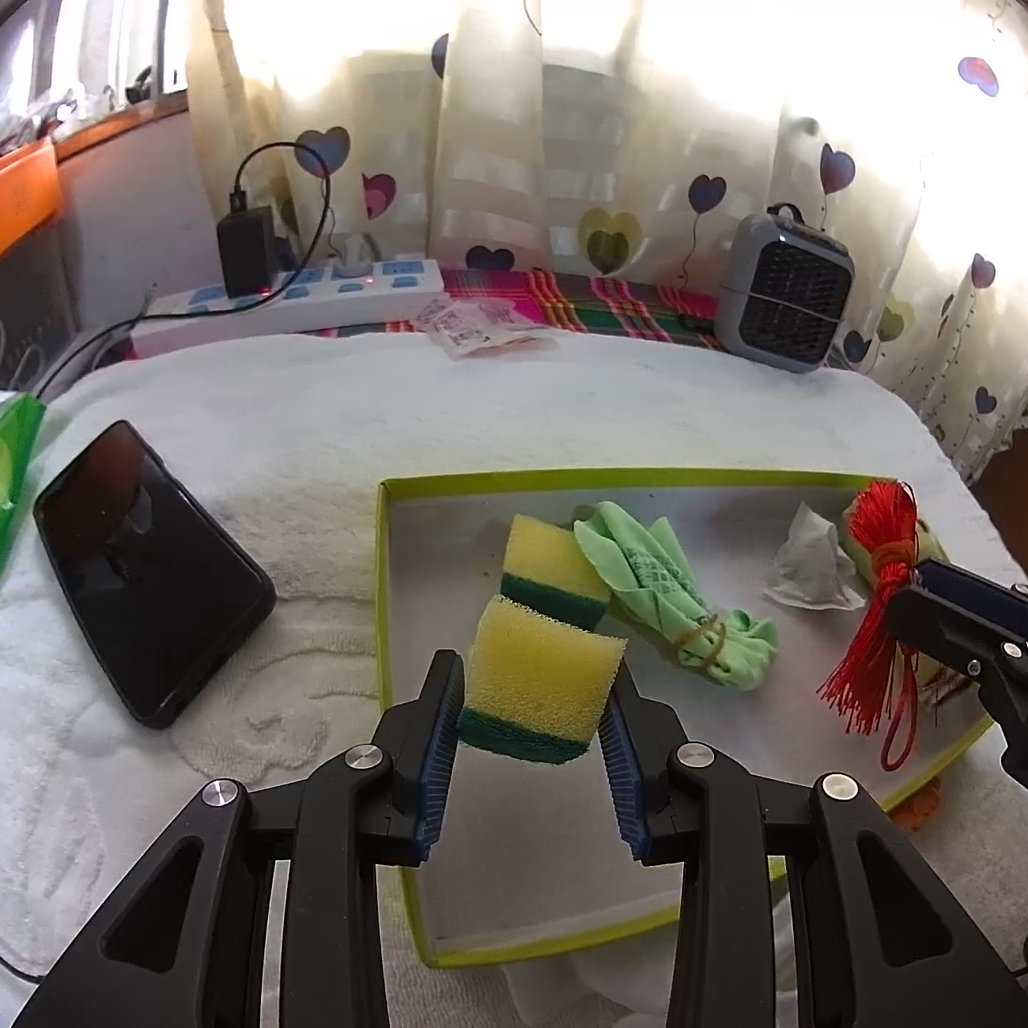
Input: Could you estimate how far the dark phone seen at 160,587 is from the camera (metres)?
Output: 0.146 m
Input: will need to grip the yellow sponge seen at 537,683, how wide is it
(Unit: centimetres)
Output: 2.9 cm
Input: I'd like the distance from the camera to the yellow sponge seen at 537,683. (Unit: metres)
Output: 0.094 m
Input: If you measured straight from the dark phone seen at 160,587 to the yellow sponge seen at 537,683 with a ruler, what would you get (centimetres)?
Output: 15.0 cm
